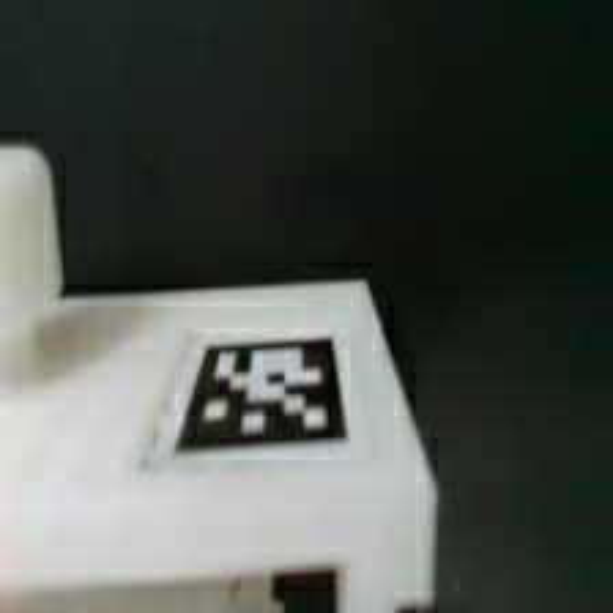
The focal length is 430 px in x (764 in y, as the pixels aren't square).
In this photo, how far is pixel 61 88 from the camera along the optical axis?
83 mm

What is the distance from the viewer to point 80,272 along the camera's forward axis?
0.088 metres

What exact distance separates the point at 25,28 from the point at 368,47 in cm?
6.4

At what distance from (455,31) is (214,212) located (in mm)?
51

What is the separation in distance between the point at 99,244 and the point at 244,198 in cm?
3.0

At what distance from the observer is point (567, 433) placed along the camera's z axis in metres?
0.099

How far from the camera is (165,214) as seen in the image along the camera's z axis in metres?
0.087

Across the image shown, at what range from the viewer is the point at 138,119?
0.084 meters

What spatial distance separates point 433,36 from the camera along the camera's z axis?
0.277 feet

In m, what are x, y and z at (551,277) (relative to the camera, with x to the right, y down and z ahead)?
(0.052, -0.003, 0.093)

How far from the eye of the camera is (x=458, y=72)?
0.086m

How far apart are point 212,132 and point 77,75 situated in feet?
0.084

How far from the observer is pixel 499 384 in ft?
0.316

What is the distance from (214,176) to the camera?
0.087 metres

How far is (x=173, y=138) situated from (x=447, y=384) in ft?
0.212

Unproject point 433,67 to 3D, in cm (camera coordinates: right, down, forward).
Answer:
(2.4, -2.6, 8.5)

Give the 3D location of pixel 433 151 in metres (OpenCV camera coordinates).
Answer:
(0.025, -0.017, 0.088)

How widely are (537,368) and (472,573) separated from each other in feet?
0.103
